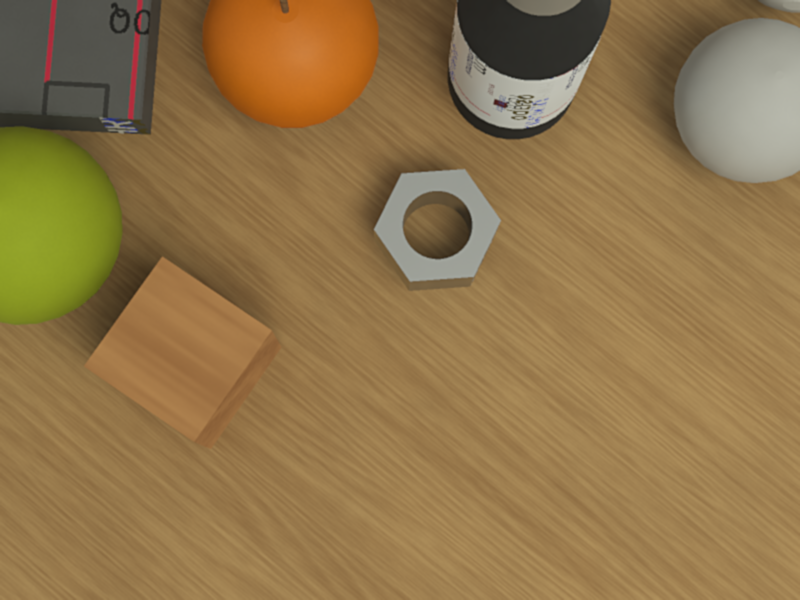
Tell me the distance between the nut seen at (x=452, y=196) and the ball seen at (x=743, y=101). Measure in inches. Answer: 4.1 inches.
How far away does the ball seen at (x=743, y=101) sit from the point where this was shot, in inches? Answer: 18.0 inches.
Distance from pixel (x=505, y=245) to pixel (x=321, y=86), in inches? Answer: 3.6 inches.
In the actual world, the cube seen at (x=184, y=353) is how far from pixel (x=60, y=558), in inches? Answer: 3.7 inches.
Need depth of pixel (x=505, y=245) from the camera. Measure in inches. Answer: 19.8 inches.
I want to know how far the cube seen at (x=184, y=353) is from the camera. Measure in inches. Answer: 17.8 inches.
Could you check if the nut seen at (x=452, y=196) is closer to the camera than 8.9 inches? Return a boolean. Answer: False
